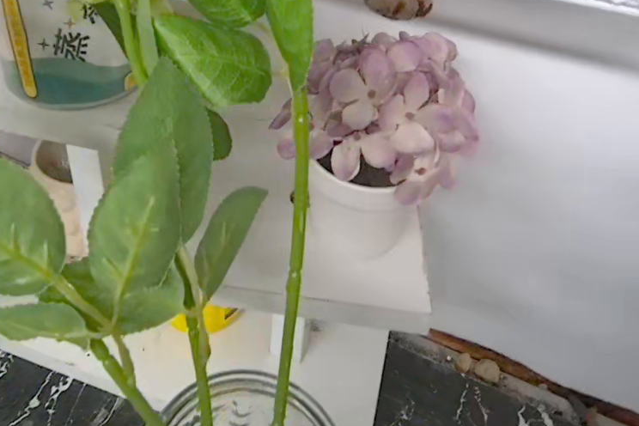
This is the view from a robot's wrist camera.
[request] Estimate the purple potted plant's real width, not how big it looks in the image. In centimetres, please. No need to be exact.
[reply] 8 cm
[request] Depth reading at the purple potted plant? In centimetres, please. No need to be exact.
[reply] 27 cm
